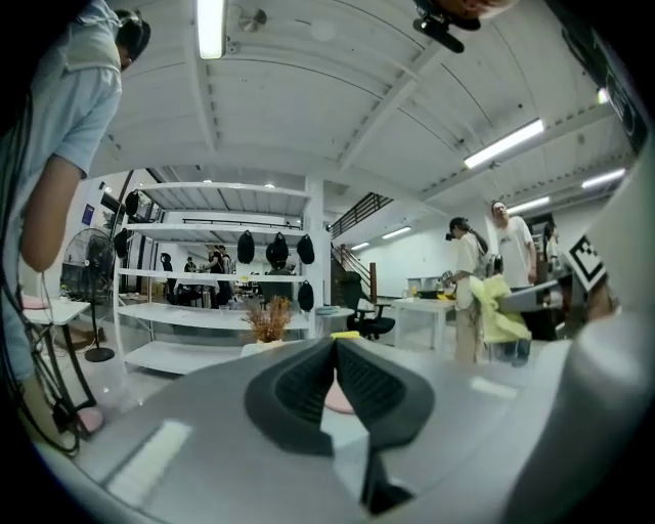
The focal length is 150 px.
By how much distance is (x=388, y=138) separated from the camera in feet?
5.598

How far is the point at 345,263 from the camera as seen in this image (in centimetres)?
598.2

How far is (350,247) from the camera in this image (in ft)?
21.416

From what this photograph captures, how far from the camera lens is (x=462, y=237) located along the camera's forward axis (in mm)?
1061

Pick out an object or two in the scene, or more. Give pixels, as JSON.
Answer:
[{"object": "pink plate", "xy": [335, 400]}]

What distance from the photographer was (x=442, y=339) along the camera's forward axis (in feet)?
3.456

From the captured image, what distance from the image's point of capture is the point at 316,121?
150.7cm

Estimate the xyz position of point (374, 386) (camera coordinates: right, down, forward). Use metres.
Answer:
(0.022, 0.064, 0.063)

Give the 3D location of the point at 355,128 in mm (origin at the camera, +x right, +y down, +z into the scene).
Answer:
(324, -1692, 1611)

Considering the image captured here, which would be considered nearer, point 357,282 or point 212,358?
point 212,358

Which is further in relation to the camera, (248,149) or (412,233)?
(412,233)

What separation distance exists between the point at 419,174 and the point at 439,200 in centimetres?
120.0

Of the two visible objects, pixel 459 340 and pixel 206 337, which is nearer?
pixel 459 340

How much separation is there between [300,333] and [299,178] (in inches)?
134.81

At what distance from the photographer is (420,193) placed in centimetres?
295.5

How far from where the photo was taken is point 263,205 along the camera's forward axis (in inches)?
64.72

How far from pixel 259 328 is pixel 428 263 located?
177.61 inches

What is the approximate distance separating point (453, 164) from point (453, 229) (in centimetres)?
185.9
